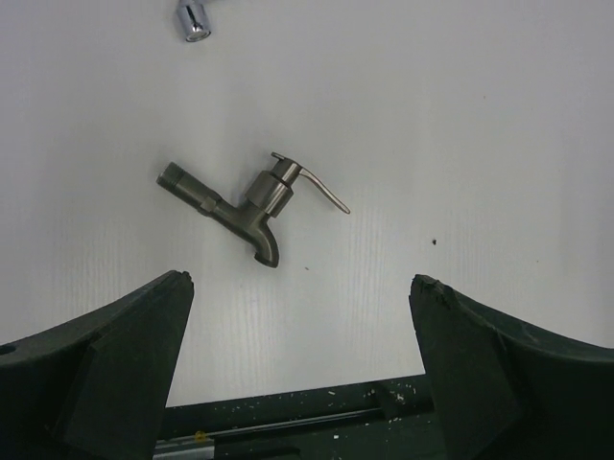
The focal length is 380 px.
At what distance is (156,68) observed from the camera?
0.885 feet

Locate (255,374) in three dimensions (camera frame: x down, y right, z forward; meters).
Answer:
(0.115, -0.042, 0.304)

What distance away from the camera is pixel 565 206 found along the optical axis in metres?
0.376

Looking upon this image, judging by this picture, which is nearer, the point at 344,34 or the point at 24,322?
the point at 24,322

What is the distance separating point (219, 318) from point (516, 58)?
14.05 inches

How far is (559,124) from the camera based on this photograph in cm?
36.8

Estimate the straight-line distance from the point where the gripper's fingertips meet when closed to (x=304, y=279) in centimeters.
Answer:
16.1

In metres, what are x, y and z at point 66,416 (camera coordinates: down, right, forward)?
(0.036, -0.047, 0.072)

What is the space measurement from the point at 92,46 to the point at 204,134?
9.4cm

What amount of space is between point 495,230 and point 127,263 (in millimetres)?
322

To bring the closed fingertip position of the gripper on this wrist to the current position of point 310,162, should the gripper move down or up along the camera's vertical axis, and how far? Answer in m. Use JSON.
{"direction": "up", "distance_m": 0.075}

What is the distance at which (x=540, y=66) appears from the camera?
0.358 m

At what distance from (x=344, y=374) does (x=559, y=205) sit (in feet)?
0.891

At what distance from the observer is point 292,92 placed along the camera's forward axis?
297 millimetres

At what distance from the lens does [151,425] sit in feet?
0.365

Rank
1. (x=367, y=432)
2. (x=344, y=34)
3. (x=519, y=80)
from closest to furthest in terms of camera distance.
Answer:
(x=344, y=34), (x=367, y=432), (x=519, y=80)

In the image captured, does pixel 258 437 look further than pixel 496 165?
No

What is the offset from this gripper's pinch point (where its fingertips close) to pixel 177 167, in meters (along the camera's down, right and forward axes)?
(-0.064, -0.088, 0.114)

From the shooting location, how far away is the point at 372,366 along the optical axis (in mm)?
331

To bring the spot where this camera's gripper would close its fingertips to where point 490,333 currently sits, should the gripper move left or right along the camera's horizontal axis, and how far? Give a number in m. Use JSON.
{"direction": "right", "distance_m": 0.044}

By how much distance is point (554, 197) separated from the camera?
14.65 inches

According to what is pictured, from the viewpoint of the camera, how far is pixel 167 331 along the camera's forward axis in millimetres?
125

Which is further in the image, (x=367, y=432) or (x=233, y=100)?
(x=367, y=432)

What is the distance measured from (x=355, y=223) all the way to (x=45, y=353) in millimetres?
264

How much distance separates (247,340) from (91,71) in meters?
0.227

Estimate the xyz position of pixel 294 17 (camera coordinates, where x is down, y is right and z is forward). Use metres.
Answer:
(-0.169, -0.011, 0.294)

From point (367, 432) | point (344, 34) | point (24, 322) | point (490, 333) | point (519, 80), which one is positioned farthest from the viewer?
point (519, 80)
